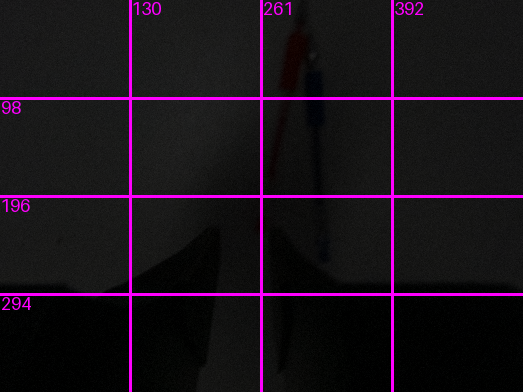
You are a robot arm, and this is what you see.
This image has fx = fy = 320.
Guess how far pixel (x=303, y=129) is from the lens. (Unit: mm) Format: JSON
{"value_mm": 189}
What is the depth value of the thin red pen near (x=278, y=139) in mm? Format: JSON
{"value_mm": 189}
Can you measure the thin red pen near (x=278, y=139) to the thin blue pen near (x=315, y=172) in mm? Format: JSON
{"value_mm": 30}
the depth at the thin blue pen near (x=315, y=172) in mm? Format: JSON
{"value_mm": 194}
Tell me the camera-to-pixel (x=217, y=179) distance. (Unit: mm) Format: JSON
{"value_mm": 194}
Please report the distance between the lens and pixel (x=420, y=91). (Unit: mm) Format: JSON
{"value_mm": 187}
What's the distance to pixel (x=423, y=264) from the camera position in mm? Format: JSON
{"value_mm": 211}
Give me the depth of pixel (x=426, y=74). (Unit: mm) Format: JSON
{"value_mm": 186}
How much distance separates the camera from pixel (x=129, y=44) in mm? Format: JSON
{"value_mm": 176}
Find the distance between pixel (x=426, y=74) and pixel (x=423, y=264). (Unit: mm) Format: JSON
{"value_mm": 119}
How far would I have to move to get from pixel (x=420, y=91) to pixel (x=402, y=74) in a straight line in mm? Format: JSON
{"value_mm": 14}
